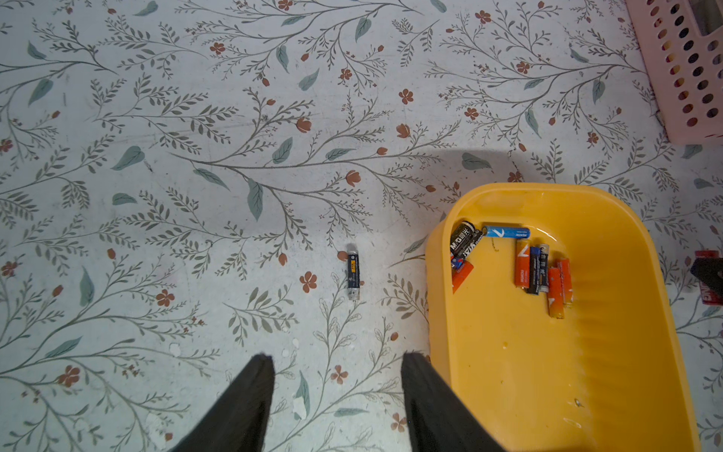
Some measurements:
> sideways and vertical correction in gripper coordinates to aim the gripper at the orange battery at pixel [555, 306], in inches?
Right 7.5 in, down 3.1 in
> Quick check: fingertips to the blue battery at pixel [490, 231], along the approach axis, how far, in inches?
5.8 in
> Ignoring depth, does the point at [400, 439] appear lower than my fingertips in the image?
Yes
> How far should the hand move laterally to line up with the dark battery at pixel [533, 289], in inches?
Right 6.8 in
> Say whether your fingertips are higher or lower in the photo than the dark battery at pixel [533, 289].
Lower
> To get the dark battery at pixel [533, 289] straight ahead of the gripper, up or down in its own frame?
Down
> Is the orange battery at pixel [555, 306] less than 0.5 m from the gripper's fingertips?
Yes
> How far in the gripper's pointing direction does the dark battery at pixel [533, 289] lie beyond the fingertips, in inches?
4.6 in
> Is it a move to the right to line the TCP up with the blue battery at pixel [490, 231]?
Yes
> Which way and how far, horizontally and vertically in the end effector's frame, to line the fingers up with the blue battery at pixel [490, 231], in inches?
Right 5.4 in, down 1.0 in
